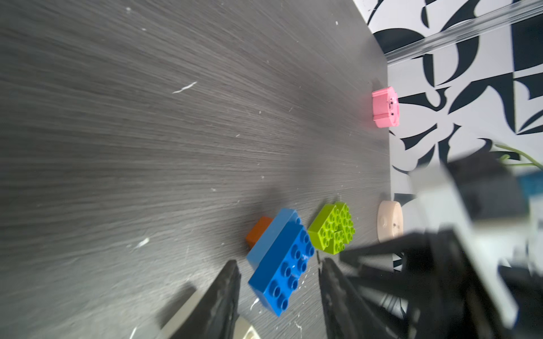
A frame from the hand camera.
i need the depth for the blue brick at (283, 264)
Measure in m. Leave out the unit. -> 0.149
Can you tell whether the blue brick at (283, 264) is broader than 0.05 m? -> No.
